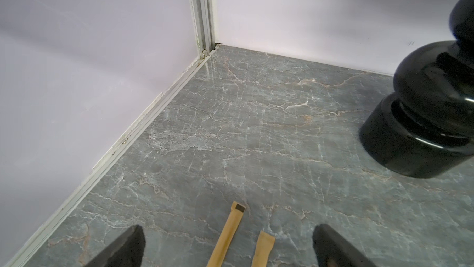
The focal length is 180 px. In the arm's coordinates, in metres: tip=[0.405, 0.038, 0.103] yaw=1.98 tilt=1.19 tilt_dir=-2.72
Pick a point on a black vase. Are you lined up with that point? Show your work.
Black vase: pixel (417, 132)
Where the gripper would land if lowered vertically: (228, 262)
Gap right in the image: about 0.190 m
Gap up in the image: about 0.092 m
Image right, in the arm's axes = (cos(yaw), sin(yaw)) = (cos(1.98), sin(1.98)) = (-0.398, 0.917)
Image up, in the arm's axes = (-sin(yaw), cos(yaw)) = (-0.917, -0.398)
Move = gap right * image right + gap up * image up = 0.190 * (-0.398, 0.917) + 0.092 * (-0.917, -0.398) = (-0.160, 0.138) m
Goal = tip + move = (0.405, 0.038) + (-0.160, 0.138) = (0.245, 0.176) m
Distance to move = sqrt((-0.160)^2 + 0.138^2) = 0.211 m
Lined up (within 0.02 m)? 0.211 >= 0.02, so no
